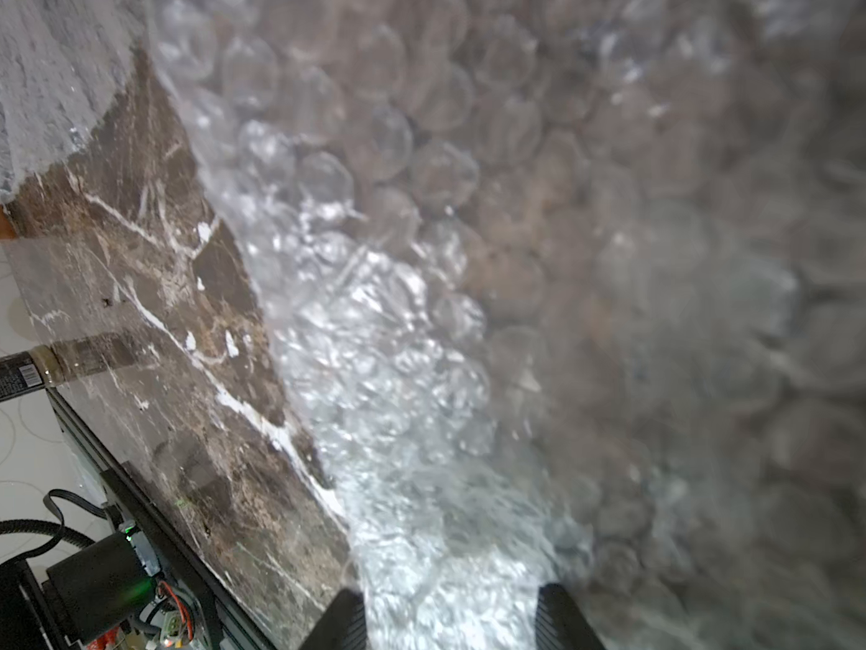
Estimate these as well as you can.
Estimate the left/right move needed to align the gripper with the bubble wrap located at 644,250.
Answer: 1.2 inches right
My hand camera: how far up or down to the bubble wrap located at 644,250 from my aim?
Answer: 2.9 inches up
